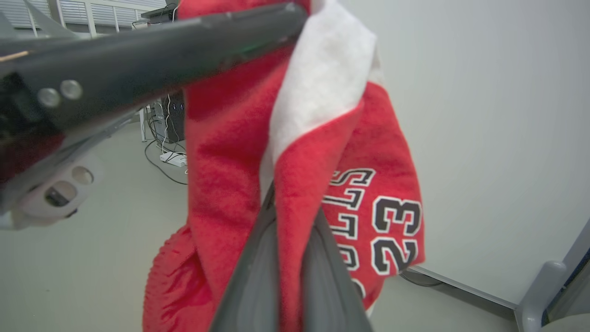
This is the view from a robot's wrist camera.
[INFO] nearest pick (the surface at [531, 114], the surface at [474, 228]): the surface at [531, 114]
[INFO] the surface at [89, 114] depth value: 61mm
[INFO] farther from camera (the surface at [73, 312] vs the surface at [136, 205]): the surface at [136, 205]
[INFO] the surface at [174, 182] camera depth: 1268mm
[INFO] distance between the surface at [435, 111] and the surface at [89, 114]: 616mm
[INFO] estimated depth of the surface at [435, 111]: 523mm
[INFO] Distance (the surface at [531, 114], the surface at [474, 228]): 294mm
